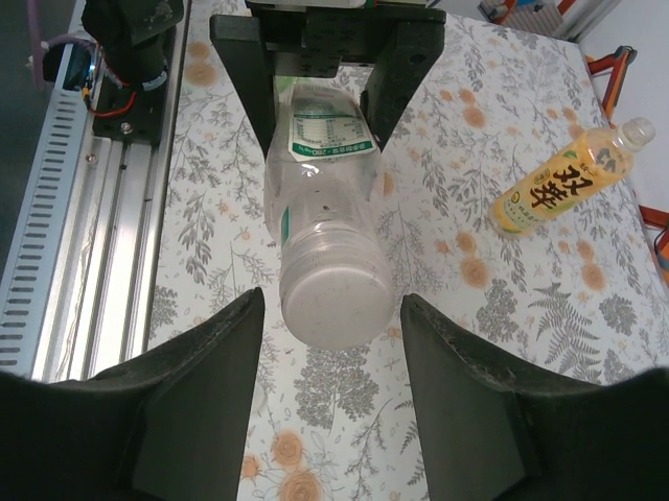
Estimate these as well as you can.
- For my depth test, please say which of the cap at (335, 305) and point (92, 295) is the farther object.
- Point (92, 295).
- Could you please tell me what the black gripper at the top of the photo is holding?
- A clear bottle
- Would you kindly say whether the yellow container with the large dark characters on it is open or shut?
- It is shut, with its cap on.
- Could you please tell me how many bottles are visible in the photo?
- Two bottles
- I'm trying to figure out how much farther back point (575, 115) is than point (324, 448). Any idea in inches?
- 12.1 in.
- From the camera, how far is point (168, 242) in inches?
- 17.2 in.
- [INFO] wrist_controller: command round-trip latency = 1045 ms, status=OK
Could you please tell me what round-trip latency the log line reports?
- 1045 ms
